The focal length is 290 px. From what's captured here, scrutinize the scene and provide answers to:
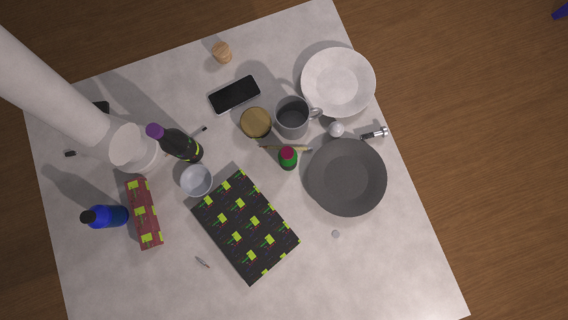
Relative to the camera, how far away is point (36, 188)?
5.375 ft

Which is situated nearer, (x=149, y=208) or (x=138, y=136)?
(x=138, y=136)

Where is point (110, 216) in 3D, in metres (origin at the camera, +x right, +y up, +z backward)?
(-0.416, -0.134, -0.702)

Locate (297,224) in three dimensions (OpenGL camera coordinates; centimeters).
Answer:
(3.6, -16.8, -76.3)

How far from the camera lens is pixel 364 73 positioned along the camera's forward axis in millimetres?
812

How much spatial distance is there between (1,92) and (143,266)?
50.7 centimetres

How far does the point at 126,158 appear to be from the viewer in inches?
26.47

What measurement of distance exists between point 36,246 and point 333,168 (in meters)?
1.73

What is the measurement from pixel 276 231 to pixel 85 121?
472 millimetres

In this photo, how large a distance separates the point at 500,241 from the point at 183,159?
5.364ft

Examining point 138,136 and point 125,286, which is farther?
point 125,286

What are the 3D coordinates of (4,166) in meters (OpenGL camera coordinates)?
(-1.586, -0.037, -1.666)

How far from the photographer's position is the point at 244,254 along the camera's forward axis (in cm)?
73.1

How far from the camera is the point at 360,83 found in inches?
32.10

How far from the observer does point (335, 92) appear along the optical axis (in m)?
0.82

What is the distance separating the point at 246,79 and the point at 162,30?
4.160 ft

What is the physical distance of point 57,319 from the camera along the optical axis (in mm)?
1518

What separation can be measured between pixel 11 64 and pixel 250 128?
473 millimetres

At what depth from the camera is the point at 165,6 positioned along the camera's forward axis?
1804mm

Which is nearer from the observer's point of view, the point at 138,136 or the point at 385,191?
the point at 138,136

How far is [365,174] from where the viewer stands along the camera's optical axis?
77.4cm
